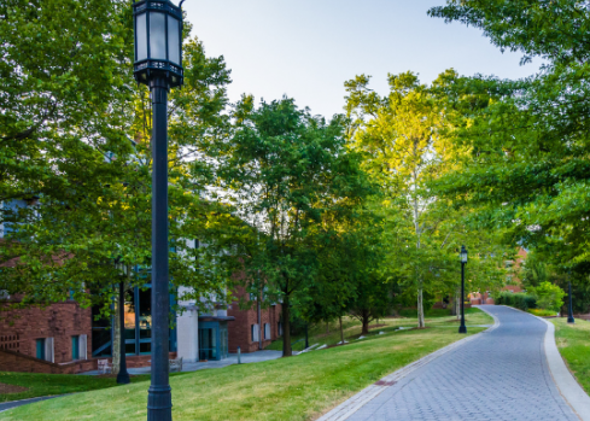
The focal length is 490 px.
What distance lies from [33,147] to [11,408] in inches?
281

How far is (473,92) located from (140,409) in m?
9.55

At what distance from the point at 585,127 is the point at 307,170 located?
1295 cm

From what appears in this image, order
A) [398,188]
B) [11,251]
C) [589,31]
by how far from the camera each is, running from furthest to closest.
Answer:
[398,188] > [11,251] > [589,31]

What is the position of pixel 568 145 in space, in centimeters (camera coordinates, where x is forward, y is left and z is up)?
(1109, -630, 144)

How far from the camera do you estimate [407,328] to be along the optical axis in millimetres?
31404

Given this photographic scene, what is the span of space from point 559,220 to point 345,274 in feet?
46.1

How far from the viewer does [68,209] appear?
15896 millimetres

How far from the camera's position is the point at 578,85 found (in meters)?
9.49

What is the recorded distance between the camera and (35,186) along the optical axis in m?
15.0

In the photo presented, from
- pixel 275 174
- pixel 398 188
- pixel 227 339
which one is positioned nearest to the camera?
pixel 275 174

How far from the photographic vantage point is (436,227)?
29.4 meters

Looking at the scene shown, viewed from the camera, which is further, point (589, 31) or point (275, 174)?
point (275, 174)

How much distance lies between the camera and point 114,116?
62.0 feet

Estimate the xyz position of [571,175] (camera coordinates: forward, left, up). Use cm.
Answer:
(973, -563, 67)

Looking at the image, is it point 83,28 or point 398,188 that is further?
point 398,188

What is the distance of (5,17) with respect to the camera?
16.4 meters

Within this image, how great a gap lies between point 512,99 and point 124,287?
51.1 ft

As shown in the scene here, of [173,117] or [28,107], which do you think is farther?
[173,117]

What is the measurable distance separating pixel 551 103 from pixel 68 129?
13.2 meters

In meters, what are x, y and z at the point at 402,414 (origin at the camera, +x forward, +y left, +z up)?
(7.44, -1.76, -3.32)

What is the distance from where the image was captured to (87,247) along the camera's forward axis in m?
14.1

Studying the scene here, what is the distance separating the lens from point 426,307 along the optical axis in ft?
171
